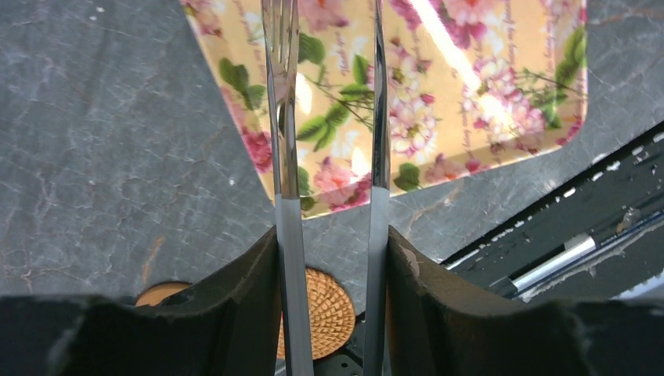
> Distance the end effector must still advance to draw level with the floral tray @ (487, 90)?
0.106 meters.
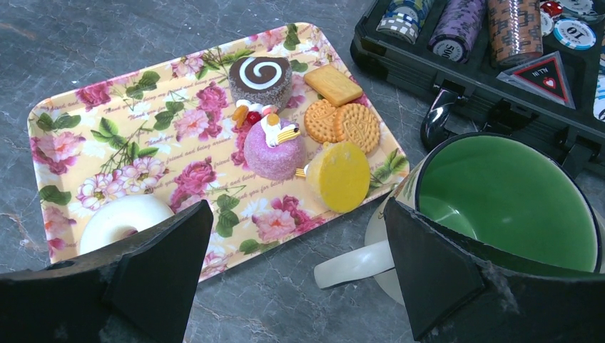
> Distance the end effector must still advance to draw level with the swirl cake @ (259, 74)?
0.164 meters.
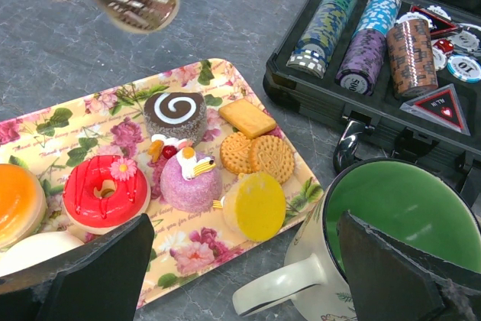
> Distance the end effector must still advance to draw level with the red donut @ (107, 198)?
0.075 meters.
